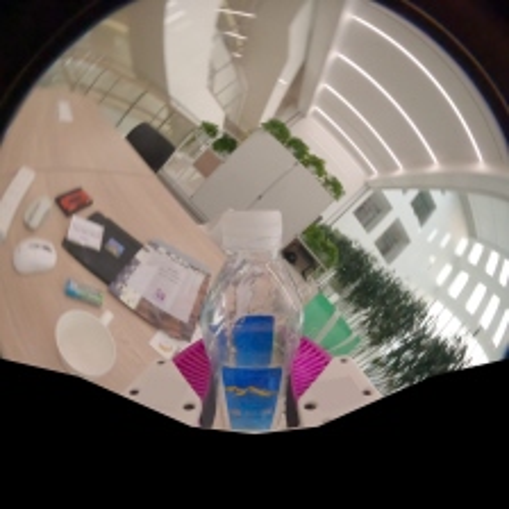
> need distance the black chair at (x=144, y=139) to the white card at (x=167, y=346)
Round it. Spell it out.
One hundred forty-five centimetres
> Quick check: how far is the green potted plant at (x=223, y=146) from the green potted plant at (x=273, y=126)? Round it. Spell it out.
Eighty-four centimetres
